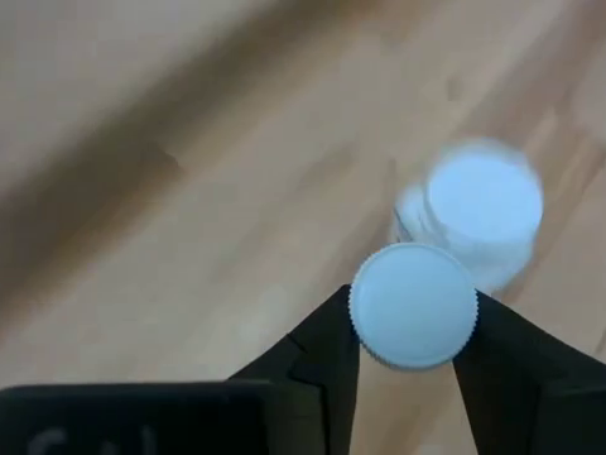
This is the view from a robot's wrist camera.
### Is the width of the white cap above 0.05 meters?
no

### From the camera, how far is the white cap?
0.083 meters

